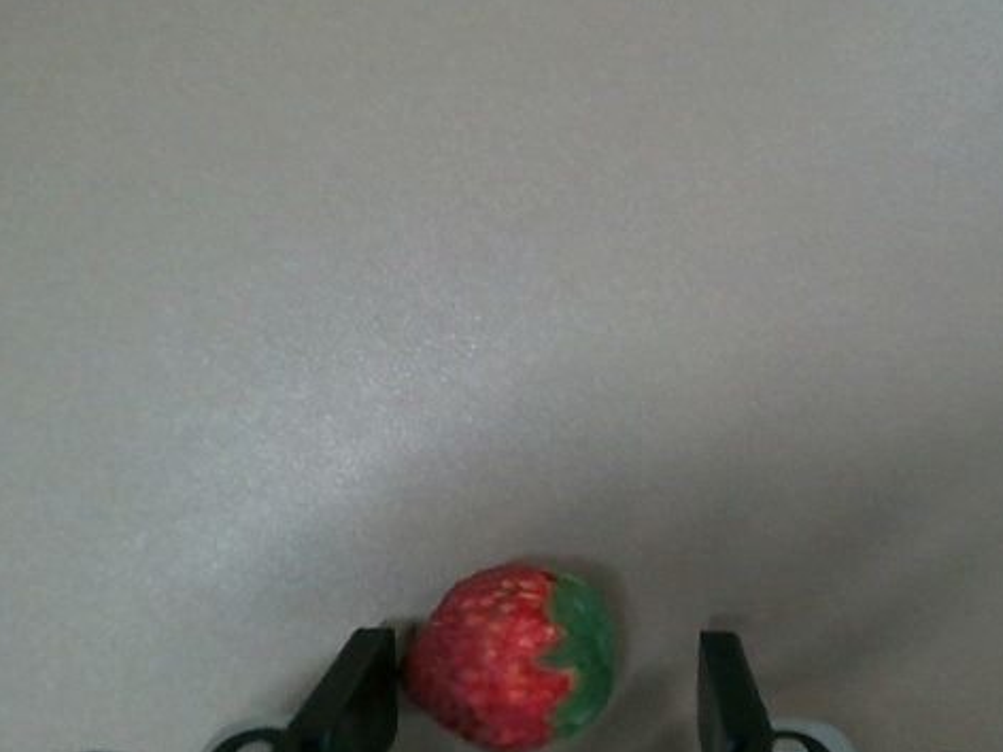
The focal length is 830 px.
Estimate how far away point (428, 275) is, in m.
0.169
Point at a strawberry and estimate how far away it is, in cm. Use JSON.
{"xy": [508, 663], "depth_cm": 14.1}
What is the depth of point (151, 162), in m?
0.167
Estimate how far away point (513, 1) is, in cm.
17.9
